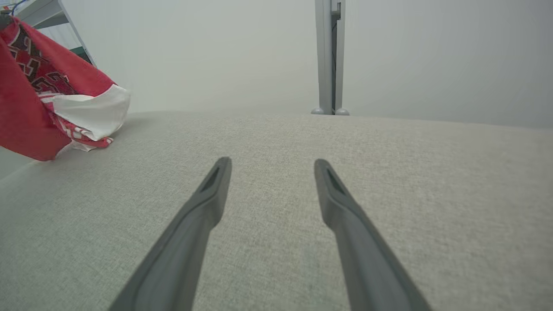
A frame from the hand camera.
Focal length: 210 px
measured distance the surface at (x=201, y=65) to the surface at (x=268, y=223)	676mm
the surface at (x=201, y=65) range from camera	701mm
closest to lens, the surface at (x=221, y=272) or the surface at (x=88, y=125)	the surface at (x=221, y=272)
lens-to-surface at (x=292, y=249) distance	153mm
